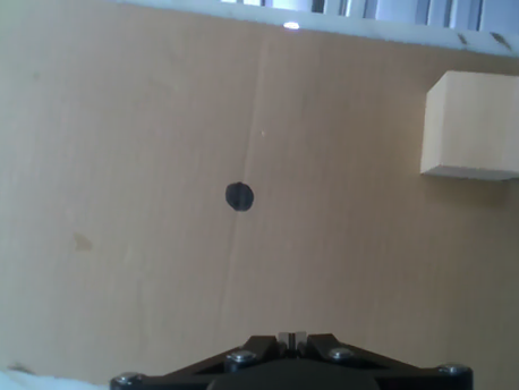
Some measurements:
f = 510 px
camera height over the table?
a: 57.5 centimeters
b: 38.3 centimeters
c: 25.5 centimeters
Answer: b: 38.3 centimeters
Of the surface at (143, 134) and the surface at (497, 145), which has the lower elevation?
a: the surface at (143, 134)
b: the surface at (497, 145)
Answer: a: the surface at (143, 134)
